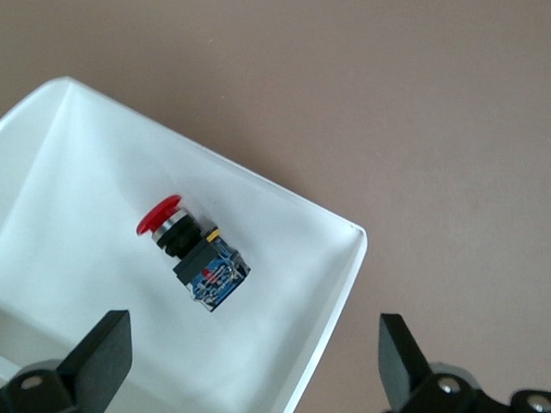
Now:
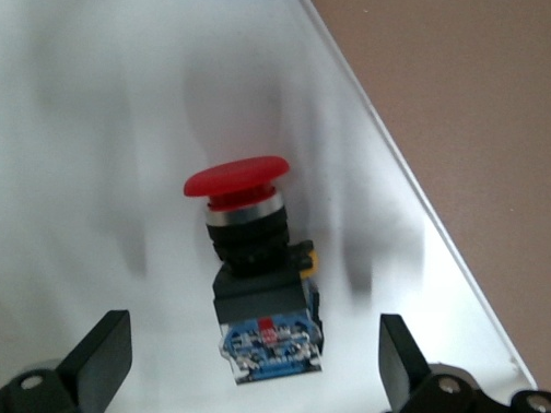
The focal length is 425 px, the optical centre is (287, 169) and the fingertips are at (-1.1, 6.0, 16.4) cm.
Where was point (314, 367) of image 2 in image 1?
[240, 280]
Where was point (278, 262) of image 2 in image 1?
[196, 241]
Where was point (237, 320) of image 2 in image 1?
[192, 278]
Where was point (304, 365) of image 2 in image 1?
[235, 282]
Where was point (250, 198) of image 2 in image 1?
[166, 218]
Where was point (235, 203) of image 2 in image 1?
[160, 224]
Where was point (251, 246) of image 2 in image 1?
[177, 239]
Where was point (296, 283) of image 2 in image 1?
[207, 244]
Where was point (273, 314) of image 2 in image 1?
[206, 265]
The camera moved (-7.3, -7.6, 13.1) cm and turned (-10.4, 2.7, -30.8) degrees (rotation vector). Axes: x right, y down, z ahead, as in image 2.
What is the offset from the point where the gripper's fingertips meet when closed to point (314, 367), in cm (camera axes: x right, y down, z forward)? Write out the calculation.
Match in image 1: (240, 280)
Lens distortion: small
Corrected for the turn = (240, 280) rotated by (10.4, -2.7, 30.8) degrees = (192, 161)
Disparity in y = 161 - 367 = -206 px
Pixels from centre = 161 - 169 = -8 px
Depth = (focal length · move down - pixels from centre · move ahead) / disparity = (425 · (-7.6) - (-8) · 13.1) / (-206) = (-3230 - (-104.8)) / (-206) = -3125.2 / (-206) = 15.2 cm
Right of the camera = (x - centre x) · depth / focal length = (314 - 287) · 15.2 / 425 = 1.0 cm
Down from the camera = (y - centre y) · depth / focal length = (367 - 169) · 15.2 / 425 = 7.1 cm
Offset = (right, down, depth) - fingertips = (1.0, 7.1, 15.2) - (-1.1, 6.0, 16.4) = (2.1, 1.1, -1.2) cm
Would the fingertips close on that exact spot? maybe
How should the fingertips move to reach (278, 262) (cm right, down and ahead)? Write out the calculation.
Match in image 1: (196, 241)
Lens distortion: small
Corrected for the turn = (196, 241) rotated by (10.4, -2.7, 30.8) degrees = (172, 105)
Disparity in y = 105 - 262 = -157 px
Pixels from centre = 105 - 169 = -64 px
Depth = (focal length · move down - pixels from centre · move ahead) / disparity = (425 · (-7.6) - (-64) · 13.1) / (-157) = (-3230 - (-838.4)) / (-157) = -2391.6 / (-157) = 15.2 cm
Right of the camera = (x - centre x) · depth / focal length = (278 - 287) · 15.2 / 425 = -0.3 cm
Down from the camera = (y - centre y) · depth / focal length = (262 - 169) · 15.2 / 425 = 3.3 cm
Offset = (right, down, depth) - fingertips = (-0.3, 3.3, 15.2) - (-1.1, 6.0, 16.4) = (0.8, -2.7, -1.2) cm
Would the fingertips close on that exact spot? no
